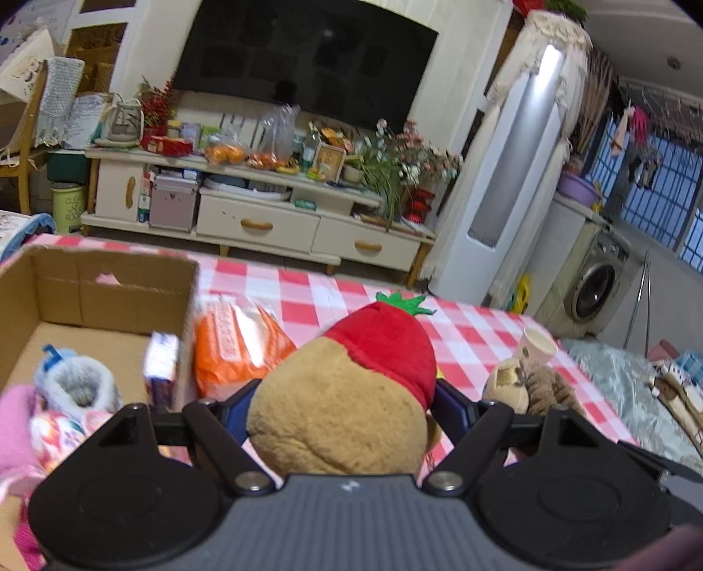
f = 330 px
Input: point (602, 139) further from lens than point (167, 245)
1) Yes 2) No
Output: 1) Yes
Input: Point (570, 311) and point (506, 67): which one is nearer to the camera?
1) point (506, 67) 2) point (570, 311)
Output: 1) point (506, 67)
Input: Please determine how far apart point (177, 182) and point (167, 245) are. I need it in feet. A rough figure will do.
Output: 1 foot
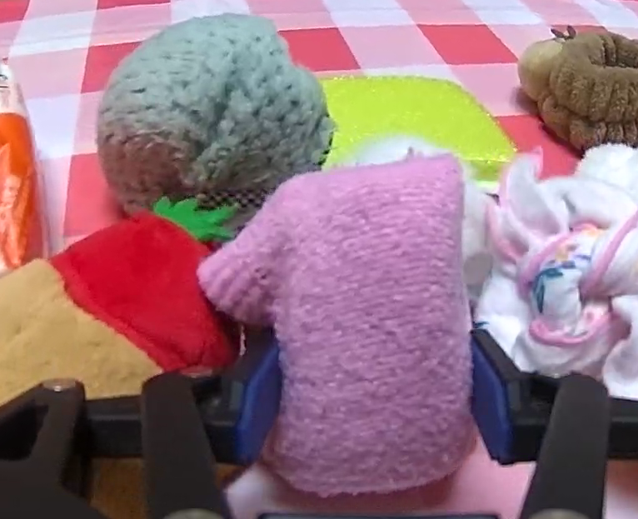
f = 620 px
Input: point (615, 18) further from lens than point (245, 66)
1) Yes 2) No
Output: 1) Yes
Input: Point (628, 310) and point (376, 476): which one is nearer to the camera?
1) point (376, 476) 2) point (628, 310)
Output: 1) point (376, 476)
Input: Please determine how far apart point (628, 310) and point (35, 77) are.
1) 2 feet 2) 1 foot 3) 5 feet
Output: 2) 1 foot
